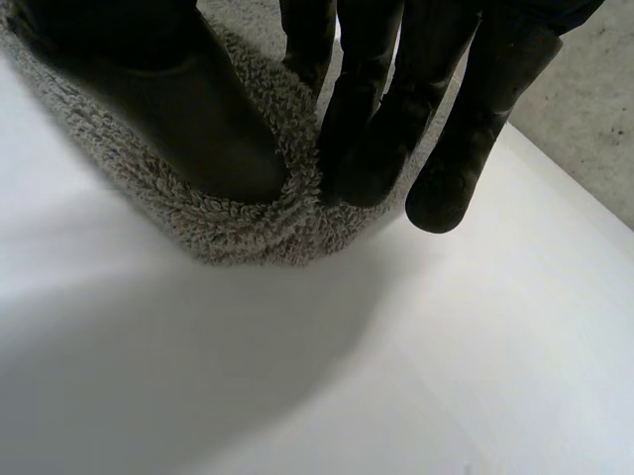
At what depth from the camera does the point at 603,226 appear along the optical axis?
47.2 centimetres

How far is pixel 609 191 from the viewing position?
52.8cm

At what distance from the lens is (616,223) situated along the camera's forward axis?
0.498 meters

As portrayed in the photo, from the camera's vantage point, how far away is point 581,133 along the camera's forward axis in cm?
54.0

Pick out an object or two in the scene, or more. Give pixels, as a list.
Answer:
- white table (396, 376)
- grey terry towel (238, 223)

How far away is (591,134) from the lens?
532 millimetres

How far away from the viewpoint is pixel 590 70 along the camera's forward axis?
1.708 feet
